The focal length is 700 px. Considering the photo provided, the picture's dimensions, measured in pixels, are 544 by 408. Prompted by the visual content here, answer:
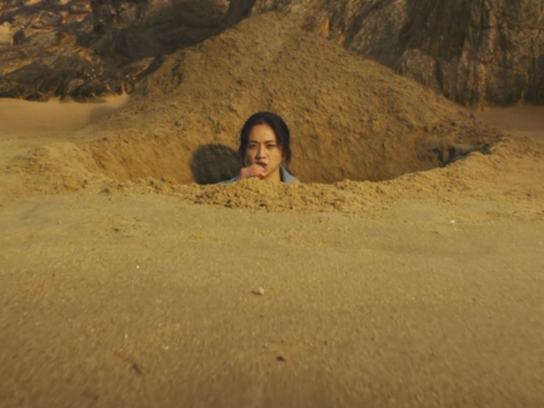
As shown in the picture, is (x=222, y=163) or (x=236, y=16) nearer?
(x=222, y=163)

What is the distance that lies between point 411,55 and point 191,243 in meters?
6.40

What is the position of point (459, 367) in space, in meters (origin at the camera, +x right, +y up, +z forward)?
(0.34, -0.29, 1.26)

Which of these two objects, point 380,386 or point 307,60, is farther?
point 307,60

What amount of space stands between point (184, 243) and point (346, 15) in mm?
7295

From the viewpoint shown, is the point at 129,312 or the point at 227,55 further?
the point at 227,55

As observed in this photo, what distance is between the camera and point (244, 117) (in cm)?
486

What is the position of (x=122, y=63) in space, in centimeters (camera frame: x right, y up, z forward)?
(-260, 245, 1206)

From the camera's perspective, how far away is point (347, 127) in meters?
4.77

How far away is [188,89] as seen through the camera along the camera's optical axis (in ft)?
17.1

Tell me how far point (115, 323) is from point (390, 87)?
391cm

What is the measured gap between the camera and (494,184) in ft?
10.6

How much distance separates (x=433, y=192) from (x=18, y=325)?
2.07 meters

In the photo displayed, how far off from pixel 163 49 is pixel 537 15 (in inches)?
254

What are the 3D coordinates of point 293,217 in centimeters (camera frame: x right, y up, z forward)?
(8, -5, 257)

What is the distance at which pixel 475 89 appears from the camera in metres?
7.45

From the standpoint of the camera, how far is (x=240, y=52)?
537 centimetres

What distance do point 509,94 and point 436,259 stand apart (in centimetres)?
586

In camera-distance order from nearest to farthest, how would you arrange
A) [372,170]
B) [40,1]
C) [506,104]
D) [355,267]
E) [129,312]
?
[129,312] < [355,267] < [372,170] < [506,104] < [40,1]

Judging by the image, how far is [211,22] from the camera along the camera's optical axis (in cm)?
1235

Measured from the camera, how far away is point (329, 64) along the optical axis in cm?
527

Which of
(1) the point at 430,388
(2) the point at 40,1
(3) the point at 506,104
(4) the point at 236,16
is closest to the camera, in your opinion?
(1) the point at 430,388

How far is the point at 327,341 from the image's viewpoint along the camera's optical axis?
137 centimetres
